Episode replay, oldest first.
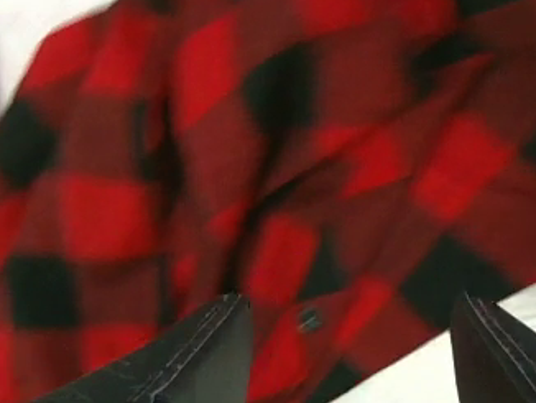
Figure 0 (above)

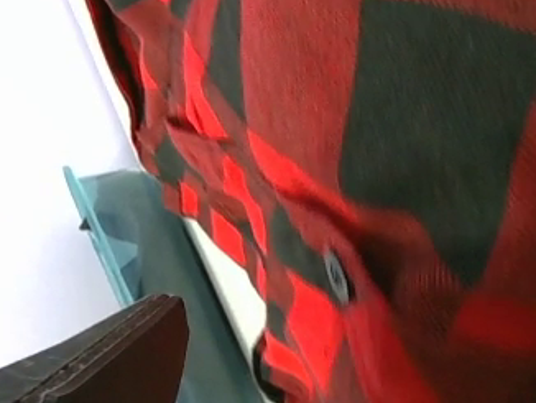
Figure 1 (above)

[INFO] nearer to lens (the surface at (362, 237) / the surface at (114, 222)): The surface at (362, 237).
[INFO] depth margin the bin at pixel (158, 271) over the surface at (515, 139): 54.0cm.
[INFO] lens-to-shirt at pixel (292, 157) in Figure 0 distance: 27.1cm.
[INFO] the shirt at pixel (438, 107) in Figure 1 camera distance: 9.3cm.
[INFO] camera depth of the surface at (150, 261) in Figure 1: 62.5cm.
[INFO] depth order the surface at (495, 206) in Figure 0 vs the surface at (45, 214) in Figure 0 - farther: The surface at (45, 214) in Figure 0.
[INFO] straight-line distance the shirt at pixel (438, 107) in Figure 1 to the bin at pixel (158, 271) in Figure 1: 55.2cm.
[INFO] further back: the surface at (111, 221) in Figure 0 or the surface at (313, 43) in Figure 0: The surface at (111, 221) in Figure 0.
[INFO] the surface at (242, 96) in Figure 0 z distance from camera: 26.5cm.
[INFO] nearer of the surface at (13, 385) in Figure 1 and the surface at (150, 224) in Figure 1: The surface at (13, 385) in Figure 1.
